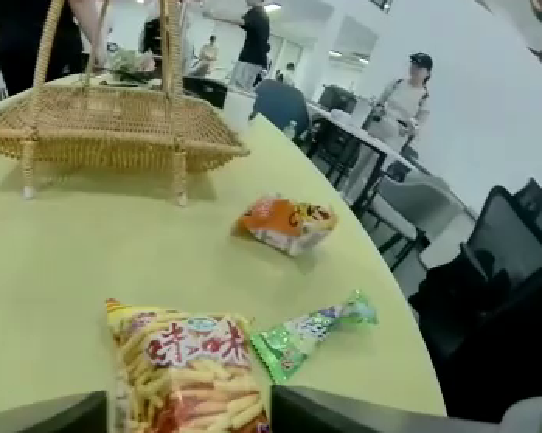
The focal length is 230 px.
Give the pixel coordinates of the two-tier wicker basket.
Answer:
(107, 128)

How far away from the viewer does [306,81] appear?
4.20 metres

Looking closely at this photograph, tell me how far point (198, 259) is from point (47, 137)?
0.16 meters

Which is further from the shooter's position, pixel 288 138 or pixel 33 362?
pixel 288 138

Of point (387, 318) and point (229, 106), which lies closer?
point (387, 318)

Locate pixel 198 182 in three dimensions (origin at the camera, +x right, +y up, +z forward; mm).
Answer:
(-78, 40, 256)

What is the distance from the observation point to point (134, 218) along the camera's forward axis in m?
0.17

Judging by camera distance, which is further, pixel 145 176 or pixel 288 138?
pixel 288 138

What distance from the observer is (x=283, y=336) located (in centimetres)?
14.0

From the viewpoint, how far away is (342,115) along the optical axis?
166.5 centimetres

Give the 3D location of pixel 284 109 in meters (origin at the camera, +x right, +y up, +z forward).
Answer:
(0.117, 0.709, 1.627)

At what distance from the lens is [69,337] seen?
7.8 cm

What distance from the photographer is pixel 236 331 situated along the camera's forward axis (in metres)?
0.09

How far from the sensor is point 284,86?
5.326ft

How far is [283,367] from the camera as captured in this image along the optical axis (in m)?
0.12

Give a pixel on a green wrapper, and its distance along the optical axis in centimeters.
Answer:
[312,337], 14.7 centimeters

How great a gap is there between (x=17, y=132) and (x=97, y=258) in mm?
131

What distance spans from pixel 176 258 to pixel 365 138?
160.4 centimetres

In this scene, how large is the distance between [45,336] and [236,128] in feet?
1.53
